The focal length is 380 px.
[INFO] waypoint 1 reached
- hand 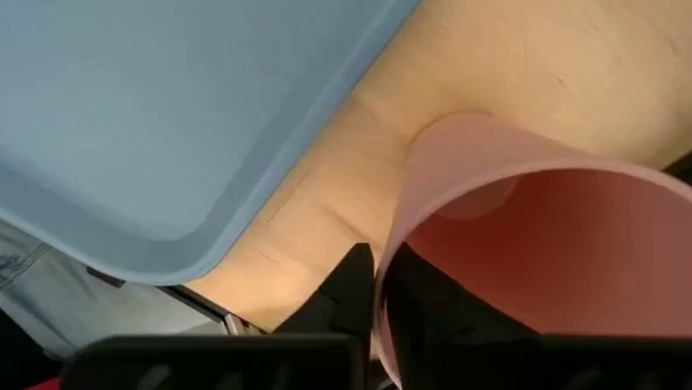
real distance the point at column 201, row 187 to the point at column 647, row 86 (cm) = 21.6
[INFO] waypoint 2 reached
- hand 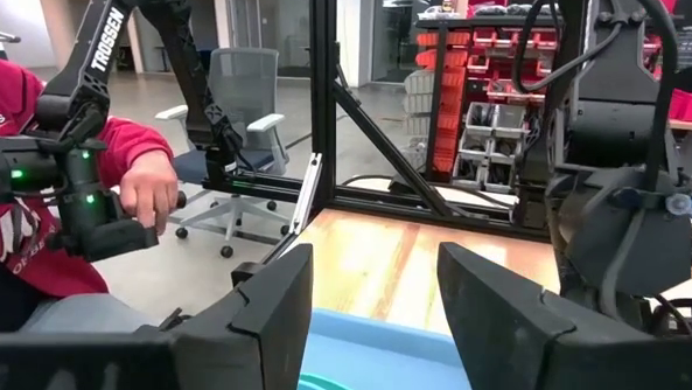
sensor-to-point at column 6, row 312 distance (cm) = 62.9
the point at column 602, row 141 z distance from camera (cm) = 28.4
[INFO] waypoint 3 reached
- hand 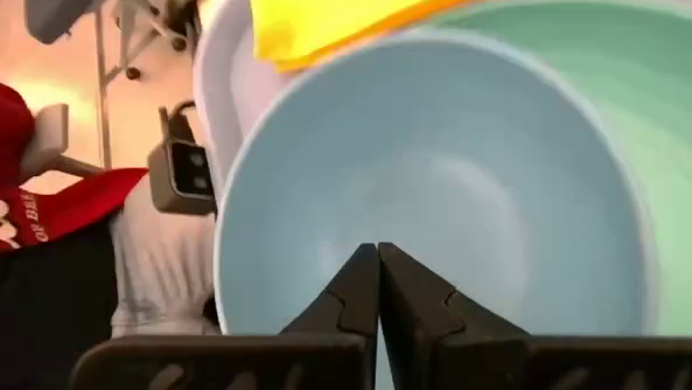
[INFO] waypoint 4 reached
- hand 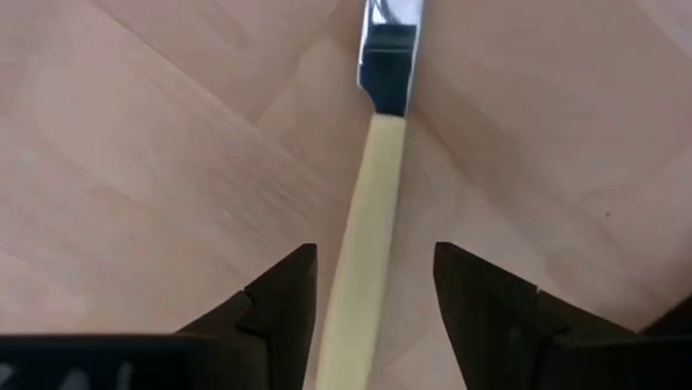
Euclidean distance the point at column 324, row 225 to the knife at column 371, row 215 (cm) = 2.3
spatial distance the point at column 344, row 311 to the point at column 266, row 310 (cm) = 7.1
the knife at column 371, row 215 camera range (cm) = 12.1
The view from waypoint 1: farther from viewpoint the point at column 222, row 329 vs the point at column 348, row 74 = point at column 222, row 329
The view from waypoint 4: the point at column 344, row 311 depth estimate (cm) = 13.2
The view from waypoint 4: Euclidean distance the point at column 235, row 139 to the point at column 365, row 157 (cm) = 4.4
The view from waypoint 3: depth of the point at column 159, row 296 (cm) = 58.8
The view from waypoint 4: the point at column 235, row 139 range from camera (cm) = 12.5
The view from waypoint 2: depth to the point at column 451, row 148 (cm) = 250.1
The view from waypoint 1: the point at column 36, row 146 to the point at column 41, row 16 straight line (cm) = 7.8
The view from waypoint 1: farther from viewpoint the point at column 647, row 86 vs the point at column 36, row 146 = point at column 36, row 146
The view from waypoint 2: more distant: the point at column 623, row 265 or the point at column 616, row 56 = point at column 616, row 56
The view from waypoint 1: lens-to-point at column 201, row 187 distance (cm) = 21.1
